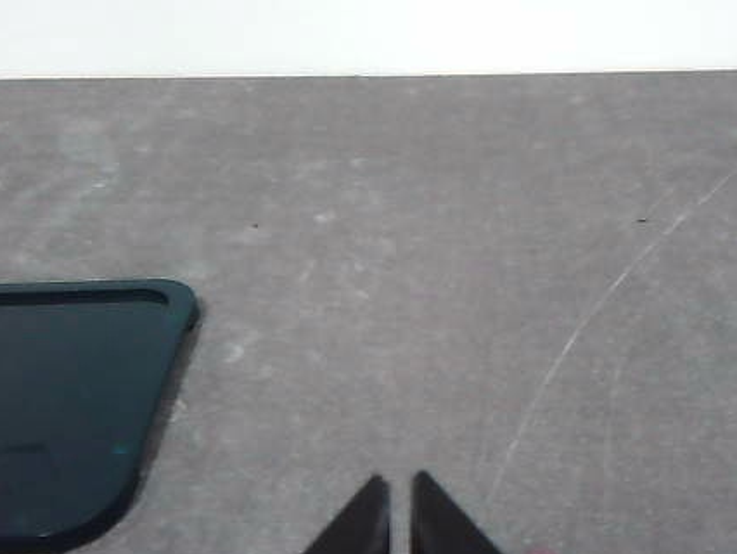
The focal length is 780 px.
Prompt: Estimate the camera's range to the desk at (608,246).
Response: Approximately 426 mm.

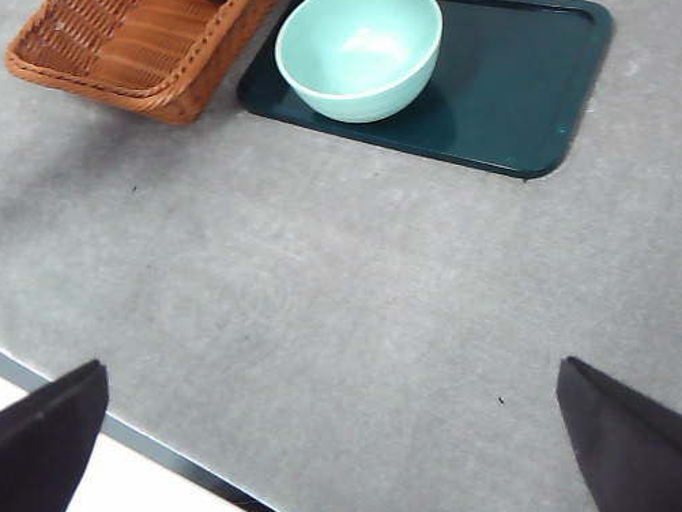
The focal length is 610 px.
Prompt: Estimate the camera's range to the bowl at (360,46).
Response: Approximately 486 mm.

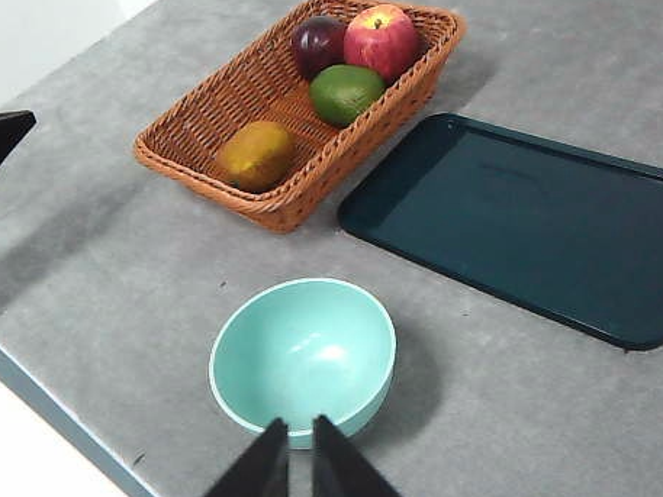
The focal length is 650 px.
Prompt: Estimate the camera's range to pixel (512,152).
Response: Approximately 570 mm.

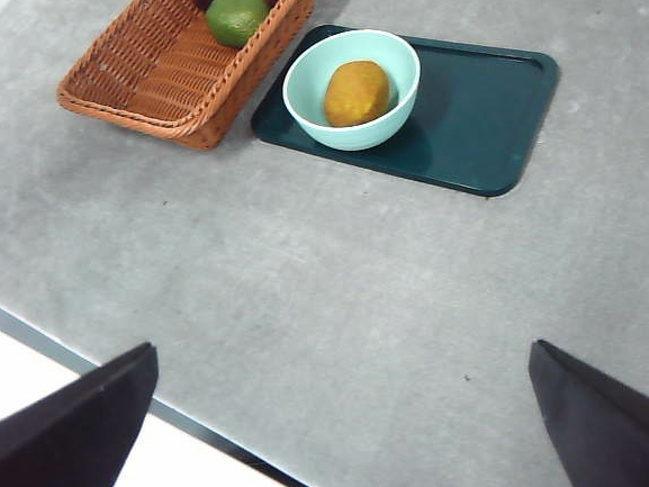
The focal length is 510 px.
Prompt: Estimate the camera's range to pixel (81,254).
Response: Approximately 489 mm.

